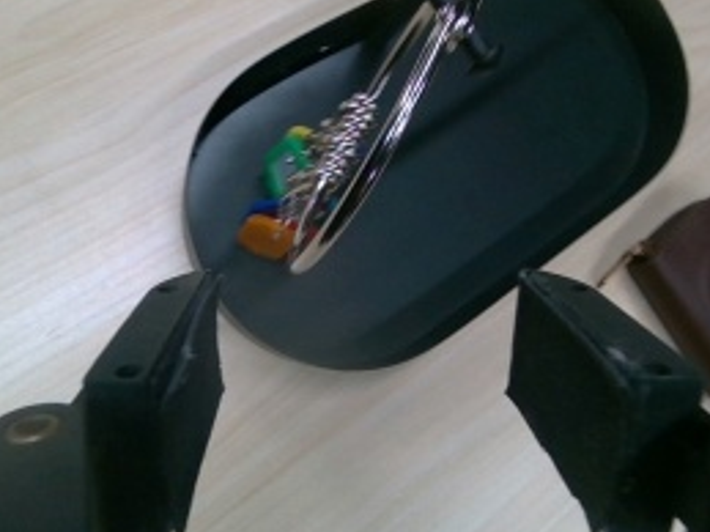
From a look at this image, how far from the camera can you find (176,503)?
2.99 inches

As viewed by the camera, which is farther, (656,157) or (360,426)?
(656,157)

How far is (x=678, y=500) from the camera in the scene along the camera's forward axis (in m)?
0.076

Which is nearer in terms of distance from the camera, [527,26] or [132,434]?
[132,434]

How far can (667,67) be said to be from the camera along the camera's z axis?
0.352 m

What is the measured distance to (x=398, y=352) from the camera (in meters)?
0.293

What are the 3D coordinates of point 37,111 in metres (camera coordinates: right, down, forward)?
(-0.143, -0.070, 0.257)

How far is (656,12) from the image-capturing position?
1.131 feet

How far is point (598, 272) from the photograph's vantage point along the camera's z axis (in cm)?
34.2

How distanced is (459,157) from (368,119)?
0.134m

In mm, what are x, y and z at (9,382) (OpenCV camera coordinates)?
(-146, 49, 238)

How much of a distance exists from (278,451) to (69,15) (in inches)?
8.85

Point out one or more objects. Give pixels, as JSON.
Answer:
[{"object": "ring", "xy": [387, 113]}]

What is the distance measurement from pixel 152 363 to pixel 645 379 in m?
0.059

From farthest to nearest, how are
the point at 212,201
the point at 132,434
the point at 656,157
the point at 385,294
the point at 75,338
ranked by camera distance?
the point at 656,157, the point at 385,294, the point at 212,201, the point at 75,338, the point at 132,434

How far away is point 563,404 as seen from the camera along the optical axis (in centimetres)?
8.8

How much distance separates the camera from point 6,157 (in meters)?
0.250

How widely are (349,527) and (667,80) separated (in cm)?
30.1
